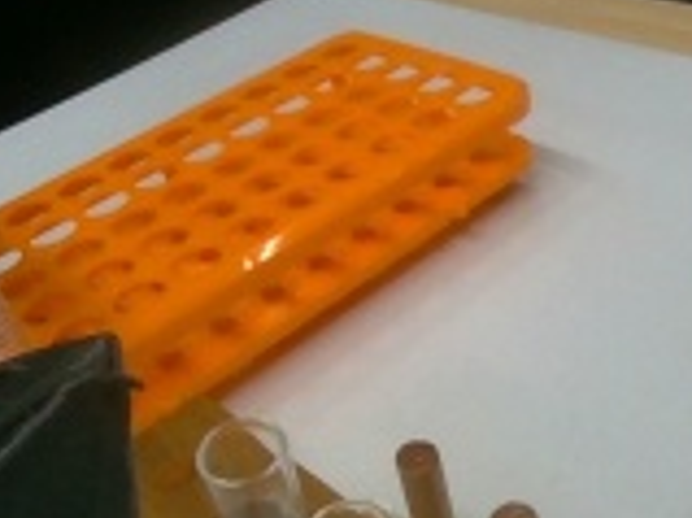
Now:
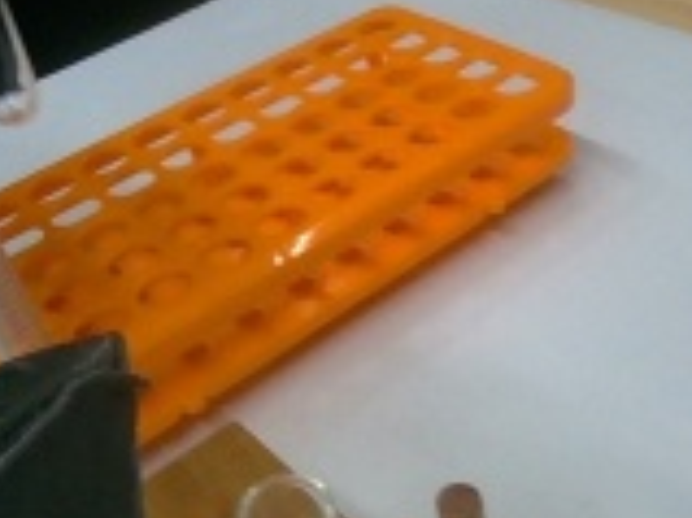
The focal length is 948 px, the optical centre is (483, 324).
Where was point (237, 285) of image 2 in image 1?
[208, 290]
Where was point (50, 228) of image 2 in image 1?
[29, 249]
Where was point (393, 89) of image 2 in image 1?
[356, 106]
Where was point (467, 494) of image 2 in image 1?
[425, 450]
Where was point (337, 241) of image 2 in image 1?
[304, 247]
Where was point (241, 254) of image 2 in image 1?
[211, 263]
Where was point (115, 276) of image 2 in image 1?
[91, 289]
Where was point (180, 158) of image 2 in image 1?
[153, 180]
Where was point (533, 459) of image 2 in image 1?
[501, 442]
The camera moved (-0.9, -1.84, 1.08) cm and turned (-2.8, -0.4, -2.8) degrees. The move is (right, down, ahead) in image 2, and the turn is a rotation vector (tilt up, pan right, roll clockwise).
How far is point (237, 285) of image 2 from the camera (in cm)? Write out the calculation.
Match in image 1: (208, 290)
Lens distortion: small
Corrected for the turn = (208, 290) rotated by (2.8, 0.4, 2.8) degrees = (217, 230)
Parallax in y = 230 − 285 = -55 px
Pixels from centre = 230 − 324 = -94 px
Depth = (focal length × move down − pixels from centre × move ahead) / parallax = (948 × (-1.84) − (-94) × 1.08) / (-55) = (-1744.32 − (-101.52)) / (-55) = -1642.8 / (-55) = 29.9 cm
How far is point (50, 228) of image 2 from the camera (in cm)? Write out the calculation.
Match in image 1: (29, 249)
Lens distortion: small
Corrected for the turn = (29, 249) rotated by (2.8, 0.4, 2.8) degrees = (40, 180)
Parallax in y = 180 − 228 = -48 px
Pixels from centre = 180 − 324 = -144 px
Depth = (focal length × move down − pixels from centre × move ahead) / parallax = (948 × (-1.84) − (-144) × 1.08) / (-48) = (-1744.32 − (-155.52)) / (-48) = -1588.8 / (-48) = 33.1 cm
